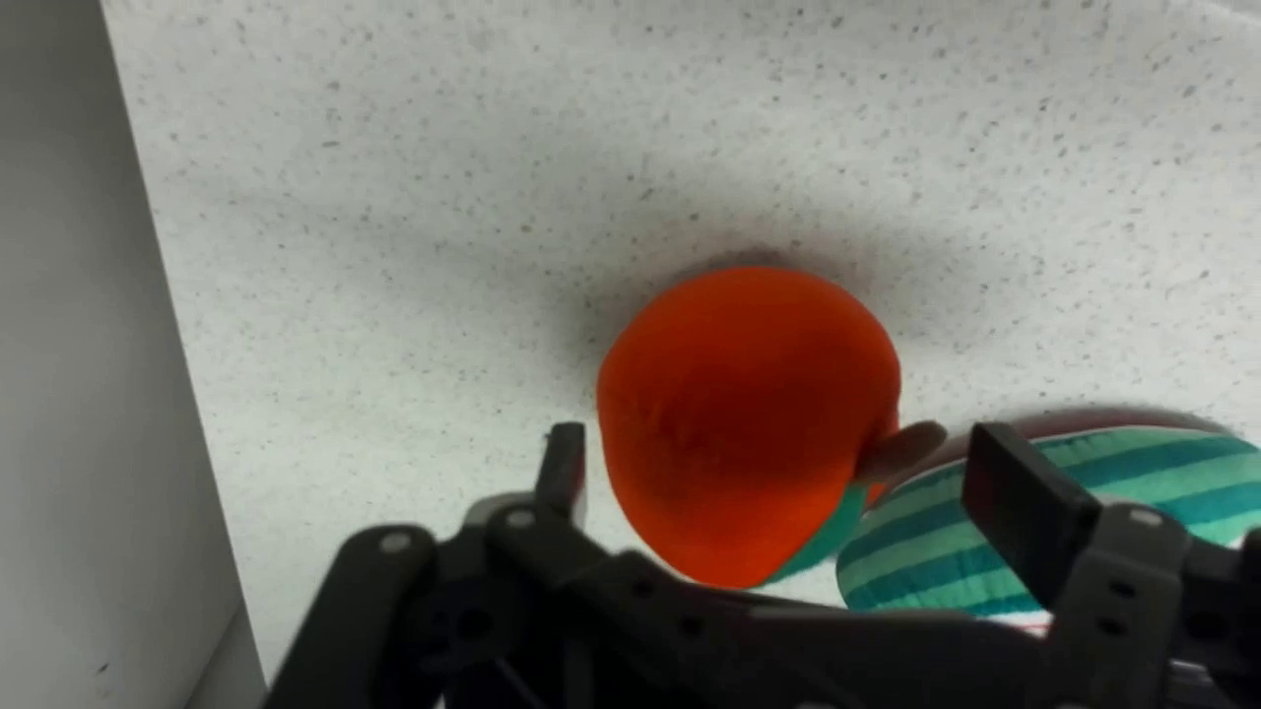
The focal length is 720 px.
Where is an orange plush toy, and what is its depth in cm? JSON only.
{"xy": [751, 380], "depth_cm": 17.7}
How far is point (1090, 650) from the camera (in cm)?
7.9
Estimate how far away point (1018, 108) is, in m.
0.162
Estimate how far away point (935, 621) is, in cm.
9.5
